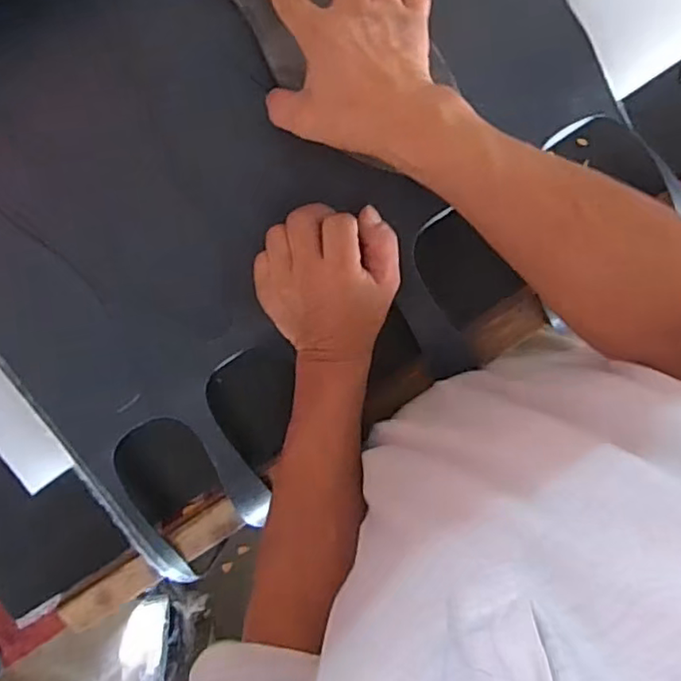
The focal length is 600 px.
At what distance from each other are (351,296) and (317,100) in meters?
0.145

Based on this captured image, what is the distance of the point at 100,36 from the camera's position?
439 millimetres

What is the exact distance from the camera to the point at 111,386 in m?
0.516

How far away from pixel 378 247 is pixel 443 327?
0.099 meters

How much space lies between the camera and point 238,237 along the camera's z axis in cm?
50.5

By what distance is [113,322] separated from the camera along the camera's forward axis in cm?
50.5

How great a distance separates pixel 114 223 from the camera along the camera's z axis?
48.6cm

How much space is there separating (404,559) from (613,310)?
178mm

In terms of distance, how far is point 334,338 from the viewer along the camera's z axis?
0.475 meters

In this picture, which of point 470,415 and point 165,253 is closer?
point 470,415

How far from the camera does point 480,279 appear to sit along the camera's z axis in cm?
51.9

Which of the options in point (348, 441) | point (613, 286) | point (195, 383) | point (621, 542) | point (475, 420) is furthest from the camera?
point (195, 383)

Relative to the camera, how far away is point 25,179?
46.2 cm

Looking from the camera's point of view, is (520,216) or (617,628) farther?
(520,216)

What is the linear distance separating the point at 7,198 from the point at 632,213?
0.454 metres

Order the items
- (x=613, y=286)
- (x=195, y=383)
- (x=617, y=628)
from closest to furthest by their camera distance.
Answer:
(x=617, y=628), (x=613, y=286), (x=195, y=383)

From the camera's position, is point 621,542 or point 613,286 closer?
point 621,542

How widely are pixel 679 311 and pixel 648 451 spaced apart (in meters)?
0.087

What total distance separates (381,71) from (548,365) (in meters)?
0.228

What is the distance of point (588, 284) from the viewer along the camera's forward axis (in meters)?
0.362

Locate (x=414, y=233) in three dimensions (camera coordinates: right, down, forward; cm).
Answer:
(5.7, -9.1, 49.9)

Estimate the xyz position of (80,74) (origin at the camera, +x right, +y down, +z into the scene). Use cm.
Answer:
(-21.0, -21.5, 44.6)

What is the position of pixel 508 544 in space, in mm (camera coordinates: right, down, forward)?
(71, 88, 287)
